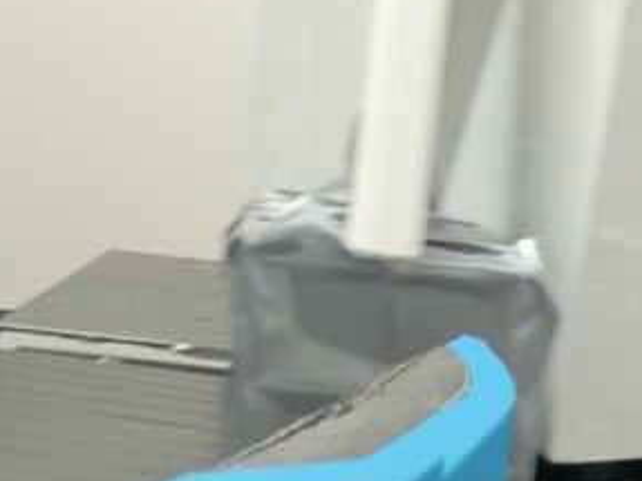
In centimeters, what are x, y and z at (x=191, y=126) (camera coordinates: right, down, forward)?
(-14.9, -13.2, 112.5)

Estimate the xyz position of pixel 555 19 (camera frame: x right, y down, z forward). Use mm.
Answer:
(77, -73, 317)

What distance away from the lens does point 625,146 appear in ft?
0.983

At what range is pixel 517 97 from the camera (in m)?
0.335

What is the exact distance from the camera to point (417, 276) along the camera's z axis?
27.0cm

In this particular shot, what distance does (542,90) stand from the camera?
323 mm

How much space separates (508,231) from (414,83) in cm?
9.0

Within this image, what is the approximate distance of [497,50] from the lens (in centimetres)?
34.7

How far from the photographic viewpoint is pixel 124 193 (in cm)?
114.9

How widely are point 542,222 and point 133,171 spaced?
0.876 meters

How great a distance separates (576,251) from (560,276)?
1.1 cm

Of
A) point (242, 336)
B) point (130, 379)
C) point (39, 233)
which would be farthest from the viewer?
point (39, 233)

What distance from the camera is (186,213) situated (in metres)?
1.141

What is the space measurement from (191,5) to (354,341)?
896 millimetres

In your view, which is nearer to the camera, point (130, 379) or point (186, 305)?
point (130, 379)

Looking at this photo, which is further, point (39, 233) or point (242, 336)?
point (39, 233)

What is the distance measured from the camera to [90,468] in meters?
0.380

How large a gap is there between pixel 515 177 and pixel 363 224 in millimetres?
91

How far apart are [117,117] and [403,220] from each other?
91.9 cm

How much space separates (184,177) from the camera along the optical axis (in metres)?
1.135

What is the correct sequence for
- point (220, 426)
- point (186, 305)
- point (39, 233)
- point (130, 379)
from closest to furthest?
point (220, 426), point (130, 379), point (186, 305), point (39, 233)

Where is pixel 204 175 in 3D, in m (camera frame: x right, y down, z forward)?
(-0.135, -0.075, 1.131)
